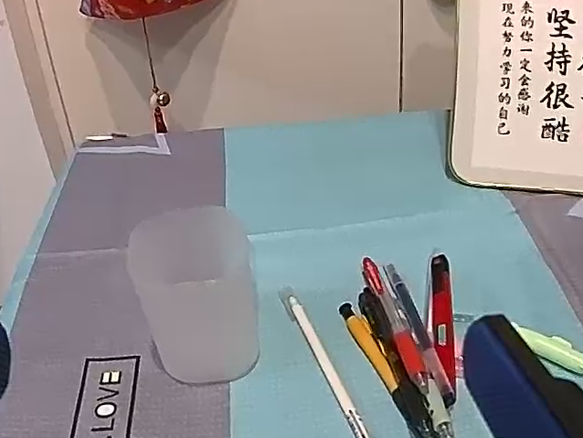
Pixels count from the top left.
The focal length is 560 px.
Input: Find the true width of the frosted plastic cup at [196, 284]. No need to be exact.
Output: ~65 mm
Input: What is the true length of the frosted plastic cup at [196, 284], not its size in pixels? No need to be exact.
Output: ~113 mm
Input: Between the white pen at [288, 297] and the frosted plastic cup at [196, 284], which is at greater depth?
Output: The white pen
